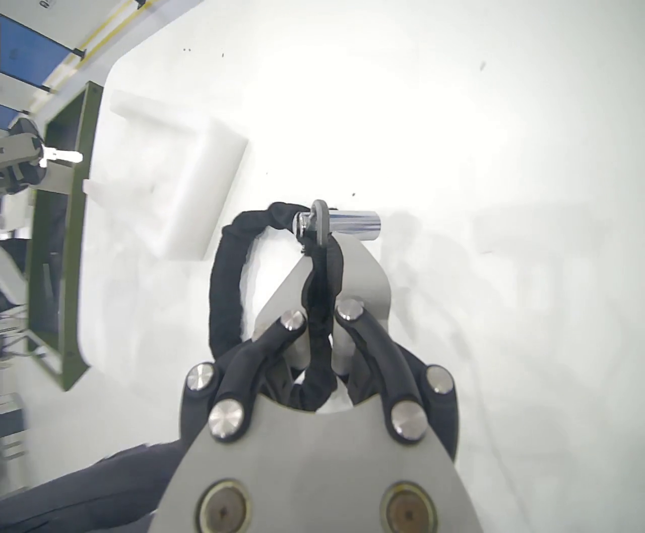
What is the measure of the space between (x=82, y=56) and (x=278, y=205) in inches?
182.85

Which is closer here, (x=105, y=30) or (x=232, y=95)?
(x=232, y=95)

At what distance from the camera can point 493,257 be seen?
0.564ft

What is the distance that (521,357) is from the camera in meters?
0.161

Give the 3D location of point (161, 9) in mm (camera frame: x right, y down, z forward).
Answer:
(-1506, -2337, 2015)

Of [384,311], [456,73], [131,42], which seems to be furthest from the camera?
[131,42]

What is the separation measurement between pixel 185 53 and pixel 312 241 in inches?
16.70

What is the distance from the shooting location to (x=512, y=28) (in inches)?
6.70

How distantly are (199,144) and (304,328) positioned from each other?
0.241 m

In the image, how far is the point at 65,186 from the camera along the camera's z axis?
1.978 ft

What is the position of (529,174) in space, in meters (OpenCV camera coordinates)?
(0.149, -0.060, 0.164)

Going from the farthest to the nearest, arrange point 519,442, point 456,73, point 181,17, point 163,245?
point 181,17, point 163,245, point 456,73, point 519,442

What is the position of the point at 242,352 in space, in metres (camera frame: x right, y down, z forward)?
(-0.025, 0.029, 0.075)

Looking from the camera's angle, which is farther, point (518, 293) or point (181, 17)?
point (181, 17)

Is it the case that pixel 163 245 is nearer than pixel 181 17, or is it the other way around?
pixel 163 245

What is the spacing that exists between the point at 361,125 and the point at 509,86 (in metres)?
0.117

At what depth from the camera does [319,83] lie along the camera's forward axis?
0.241 m

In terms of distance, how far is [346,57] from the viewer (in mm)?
230

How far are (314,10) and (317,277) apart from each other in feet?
1.027

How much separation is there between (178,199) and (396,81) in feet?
0.783

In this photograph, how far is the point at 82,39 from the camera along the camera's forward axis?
2496 mm

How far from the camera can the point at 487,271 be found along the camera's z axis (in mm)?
173

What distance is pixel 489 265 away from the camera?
173mm
